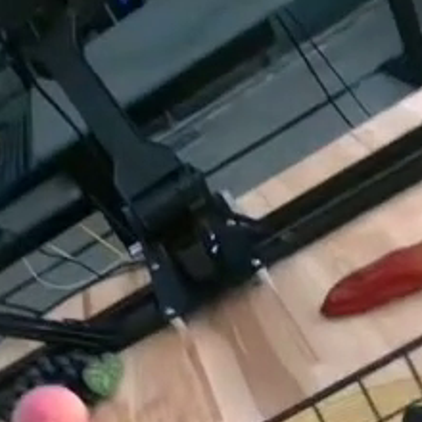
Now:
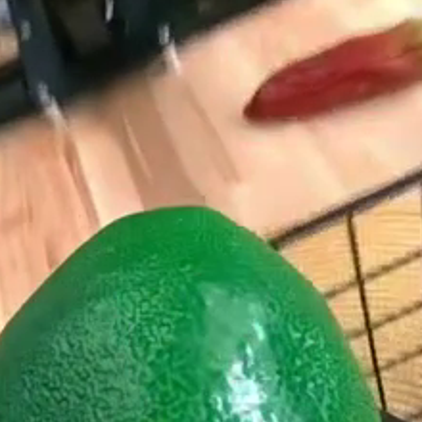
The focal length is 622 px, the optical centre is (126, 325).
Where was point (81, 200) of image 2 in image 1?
[202, 385]
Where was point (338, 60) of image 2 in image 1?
[385, 267]
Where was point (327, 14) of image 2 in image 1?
[380, 234]
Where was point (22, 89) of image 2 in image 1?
[154, 307]
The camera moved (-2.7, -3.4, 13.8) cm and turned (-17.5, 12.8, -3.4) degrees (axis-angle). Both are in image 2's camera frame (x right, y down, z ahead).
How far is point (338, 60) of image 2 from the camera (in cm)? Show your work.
Match in image 1: (385, 267)
Lens distortion: small
With the camera's turn undone = (385, 267) rotated by (17.5, -12.8, 3.4) degrees = (254, 86)
Disparity in x = 254 − 338 = -84 px
Pixels from centre = 254 − 126 = 128 px
Depth = (focal length × move right − pixels from centre × move ahead) ÷ disparity = (622 × (-2.7) − 128 × 13.8) ÷ (-84) = (-1679.4 − 1766.4) ÷ (-84) = -3445.8 ÷ (-84) = 41.0 cm
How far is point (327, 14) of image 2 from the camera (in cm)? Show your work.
Match in image 1: (380, 234)
Lens distortion: small
With the camera's turn undone = (380, 234) rotated by (17.5, -12.8, 3.4) degrees = (254, 49)
Disparity in x = 254 − 327 = -73 px
Pixels from centre = 254 − 126 = 128 px
Depth = (focal length × move right − pixels from centre × move ahead) ÷ disparity = (622 × (-2.7) − 128 × 13.8) ÷ (-73) = (-1679.4 − 1766.4) ÷ (-73) = -3445.8 ÷ (-73) = 47.2 cm
